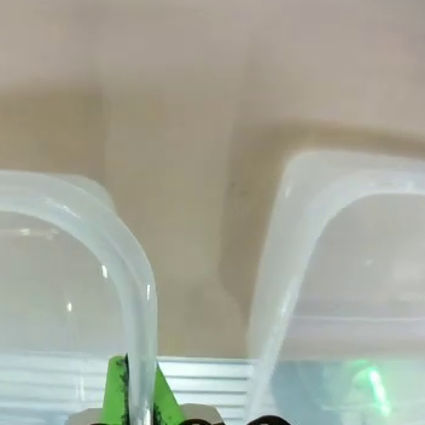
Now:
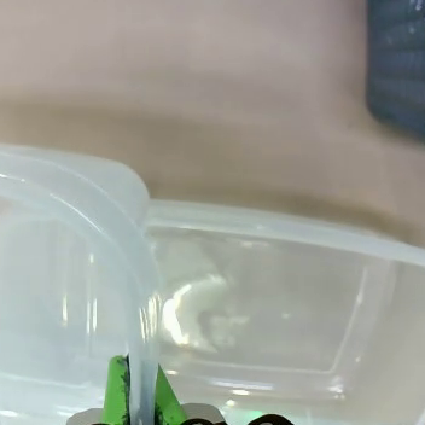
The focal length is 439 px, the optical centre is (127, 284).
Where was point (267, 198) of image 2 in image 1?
out of view
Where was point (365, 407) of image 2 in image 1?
out of view
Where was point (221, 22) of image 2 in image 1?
out of view
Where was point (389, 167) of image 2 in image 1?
out of view
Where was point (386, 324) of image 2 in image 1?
out of view
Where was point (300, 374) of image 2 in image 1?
out of view
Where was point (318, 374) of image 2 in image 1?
out of view
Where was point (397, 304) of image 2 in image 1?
out of view
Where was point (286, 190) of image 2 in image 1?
out of view
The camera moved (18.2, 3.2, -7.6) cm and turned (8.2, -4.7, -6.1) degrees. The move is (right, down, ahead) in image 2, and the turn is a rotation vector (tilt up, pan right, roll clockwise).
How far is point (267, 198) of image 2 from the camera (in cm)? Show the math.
Match in image 1: out of view, so can't triangulate
Estimated depth ≈ 31.4 cm
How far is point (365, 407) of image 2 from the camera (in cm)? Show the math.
Match in image 1: out of view, so can't triangulate
Estimated depth ≈ 38.6 cm
